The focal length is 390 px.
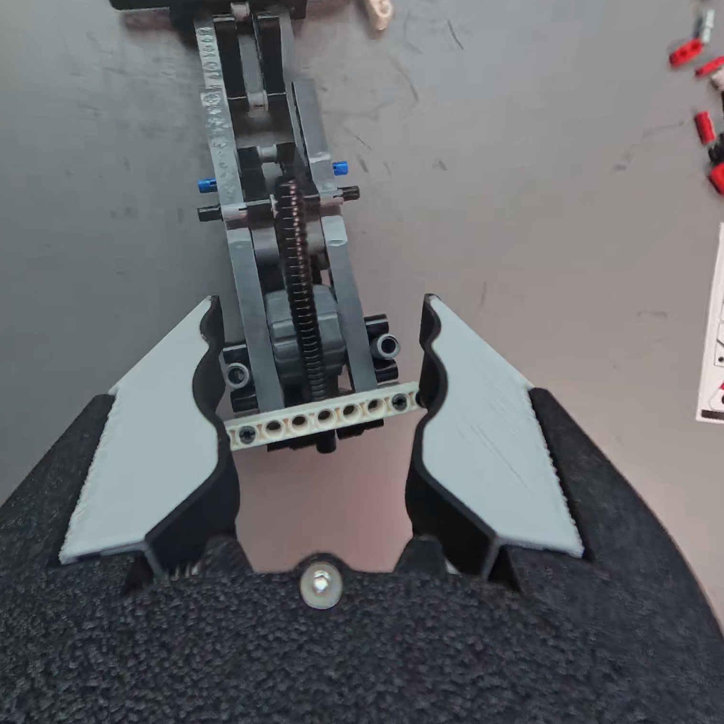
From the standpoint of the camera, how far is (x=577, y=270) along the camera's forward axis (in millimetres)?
205

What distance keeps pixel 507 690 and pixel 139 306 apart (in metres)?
0.170

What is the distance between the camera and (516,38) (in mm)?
185

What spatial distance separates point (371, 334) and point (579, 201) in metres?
0.143

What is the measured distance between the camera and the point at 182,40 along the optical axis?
151 millimetres

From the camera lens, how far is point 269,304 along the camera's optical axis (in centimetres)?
12.7

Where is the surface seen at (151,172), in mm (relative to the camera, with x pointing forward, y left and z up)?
(154, 92, 82)

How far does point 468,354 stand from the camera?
10.6cm

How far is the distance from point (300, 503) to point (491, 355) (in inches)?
4.76

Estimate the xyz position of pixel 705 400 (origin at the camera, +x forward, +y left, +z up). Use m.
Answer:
(0.228, -0.181, -0.019)

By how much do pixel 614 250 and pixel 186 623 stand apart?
0.237 m

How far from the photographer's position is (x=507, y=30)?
0.184 m

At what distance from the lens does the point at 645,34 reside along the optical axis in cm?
20.0

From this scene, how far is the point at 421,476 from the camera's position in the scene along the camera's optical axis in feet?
0.243

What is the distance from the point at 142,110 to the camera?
0.150 meters

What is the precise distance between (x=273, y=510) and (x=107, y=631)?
13.9cm

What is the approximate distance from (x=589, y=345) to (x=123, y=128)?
242 millimetres

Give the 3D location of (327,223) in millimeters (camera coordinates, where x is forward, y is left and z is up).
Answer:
(129, 12, 48)
